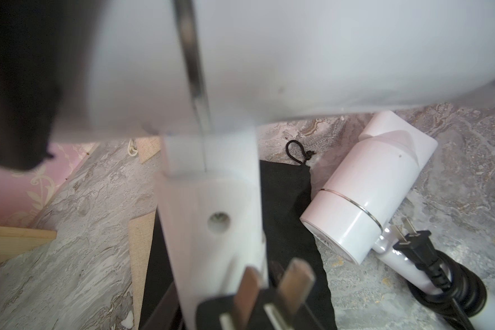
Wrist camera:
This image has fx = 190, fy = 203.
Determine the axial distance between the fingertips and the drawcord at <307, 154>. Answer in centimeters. Roughly 19.1 cm.
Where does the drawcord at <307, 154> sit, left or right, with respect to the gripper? Looks like right.
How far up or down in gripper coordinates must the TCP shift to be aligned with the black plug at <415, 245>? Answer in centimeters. The gripper should go 3.9 cm down.
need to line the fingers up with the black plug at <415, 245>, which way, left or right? Pretty sure it's right.
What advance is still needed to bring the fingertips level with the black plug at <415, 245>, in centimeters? 4.9 cm ahead.
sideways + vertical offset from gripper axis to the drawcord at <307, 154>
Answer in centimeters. It's 11.1 cm right and 2.4 cm down in the gripper's frame.
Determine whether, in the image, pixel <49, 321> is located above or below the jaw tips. Pixel <49, 321> appears below the jaw tips in the image.
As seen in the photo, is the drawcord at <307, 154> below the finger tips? No.
